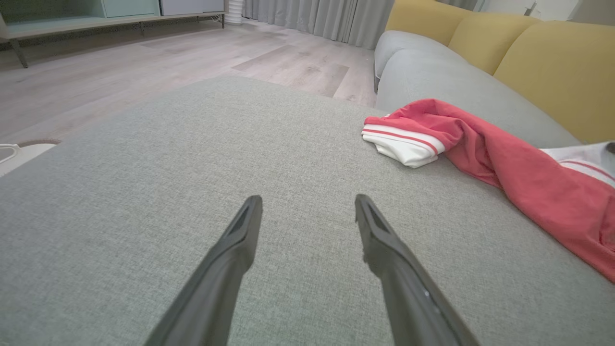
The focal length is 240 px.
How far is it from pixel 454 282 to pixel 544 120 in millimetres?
823

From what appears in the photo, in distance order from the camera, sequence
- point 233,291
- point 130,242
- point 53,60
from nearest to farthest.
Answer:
point 233,291
point 130,242
point 53,60

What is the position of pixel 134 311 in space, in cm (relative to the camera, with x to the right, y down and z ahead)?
(-10.1, 7.5, 13.3)

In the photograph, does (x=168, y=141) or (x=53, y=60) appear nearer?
(x=168, y=141)

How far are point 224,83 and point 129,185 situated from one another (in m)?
0.279

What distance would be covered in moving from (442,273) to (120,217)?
248 mm

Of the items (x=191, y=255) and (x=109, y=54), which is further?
(x=109, y=54)

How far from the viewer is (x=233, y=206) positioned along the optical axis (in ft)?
0.633

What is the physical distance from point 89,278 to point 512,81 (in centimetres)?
164.5

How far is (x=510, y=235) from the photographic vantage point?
21.1cm

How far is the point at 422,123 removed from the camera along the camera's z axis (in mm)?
293

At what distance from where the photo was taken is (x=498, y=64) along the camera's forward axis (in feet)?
4.398

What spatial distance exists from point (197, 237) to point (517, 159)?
0.313m

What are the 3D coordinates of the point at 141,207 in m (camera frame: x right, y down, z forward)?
(-0.130, 0.019, 0.181)

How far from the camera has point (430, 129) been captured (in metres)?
0.266

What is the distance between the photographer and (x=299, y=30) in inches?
131.80

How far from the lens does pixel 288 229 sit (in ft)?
0.605

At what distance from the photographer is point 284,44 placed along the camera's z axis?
2.418 metres

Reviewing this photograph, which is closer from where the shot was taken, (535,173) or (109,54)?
(535,173)

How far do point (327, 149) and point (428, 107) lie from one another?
145 millimetres

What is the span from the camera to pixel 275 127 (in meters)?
0.293

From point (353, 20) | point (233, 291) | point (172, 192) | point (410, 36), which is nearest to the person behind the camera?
point (233, 291)

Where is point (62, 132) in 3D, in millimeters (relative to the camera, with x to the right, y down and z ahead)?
(-861, -179, 784)
